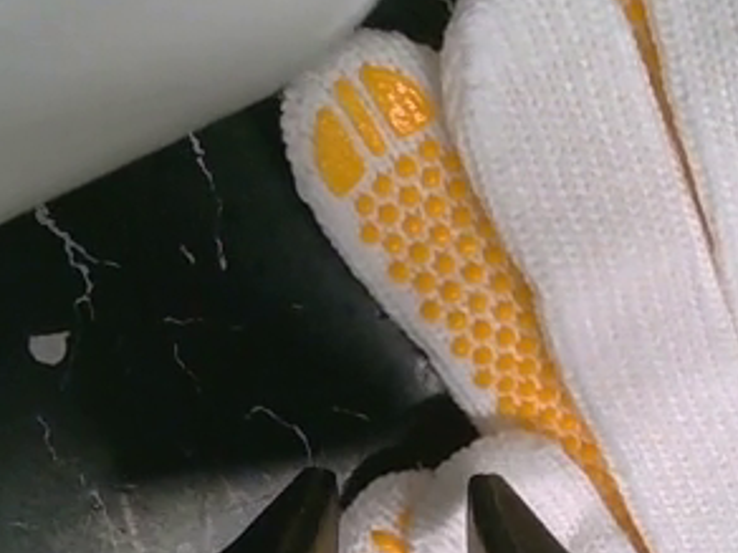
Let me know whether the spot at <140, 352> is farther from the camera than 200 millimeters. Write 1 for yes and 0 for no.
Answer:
0
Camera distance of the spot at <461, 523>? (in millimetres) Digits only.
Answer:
153
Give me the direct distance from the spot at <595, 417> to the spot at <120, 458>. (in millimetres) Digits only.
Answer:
73
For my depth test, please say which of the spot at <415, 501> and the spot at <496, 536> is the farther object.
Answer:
spot at <415, 501>
